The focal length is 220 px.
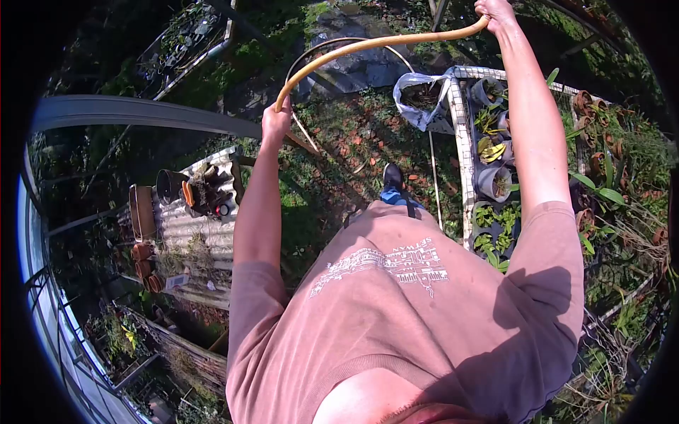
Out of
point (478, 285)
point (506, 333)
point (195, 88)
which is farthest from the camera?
point (195, 88)

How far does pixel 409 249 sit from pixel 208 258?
3.786 ft

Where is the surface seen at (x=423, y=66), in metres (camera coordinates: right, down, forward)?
(0.450, -0.957, 1.082)

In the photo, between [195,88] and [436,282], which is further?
[195,88]

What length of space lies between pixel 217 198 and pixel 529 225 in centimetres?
112.6

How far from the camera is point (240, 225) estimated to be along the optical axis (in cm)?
34.6

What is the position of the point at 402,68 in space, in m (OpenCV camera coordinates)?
(0.321, -0.943, 1.116)

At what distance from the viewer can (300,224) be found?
59.47 inches

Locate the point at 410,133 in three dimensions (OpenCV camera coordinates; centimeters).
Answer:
(36.5, -52.1, 125.9)

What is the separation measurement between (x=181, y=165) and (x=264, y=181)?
1.957 m

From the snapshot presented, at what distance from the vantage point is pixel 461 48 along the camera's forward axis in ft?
3.257

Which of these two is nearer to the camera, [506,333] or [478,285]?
[506,333]

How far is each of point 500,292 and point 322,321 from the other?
199 mm

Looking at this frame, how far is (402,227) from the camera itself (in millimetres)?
418

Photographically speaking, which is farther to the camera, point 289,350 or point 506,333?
point 289,350

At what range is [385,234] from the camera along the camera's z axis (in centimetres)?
42.0

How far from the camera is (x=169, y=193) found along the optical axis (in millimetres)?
864

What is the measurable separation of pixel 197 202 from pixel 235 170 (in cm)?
25.1

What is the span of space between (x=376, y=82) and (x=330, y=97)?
315 mm

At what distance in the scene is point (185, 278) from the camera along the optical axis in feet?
3.608

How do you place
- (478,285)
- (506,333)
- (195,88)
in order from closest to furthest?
(506,333) < (478,285) < (195,88)

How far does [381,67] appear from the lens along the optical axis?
3.722 feet

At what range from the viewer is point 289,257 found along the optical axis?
1.560m
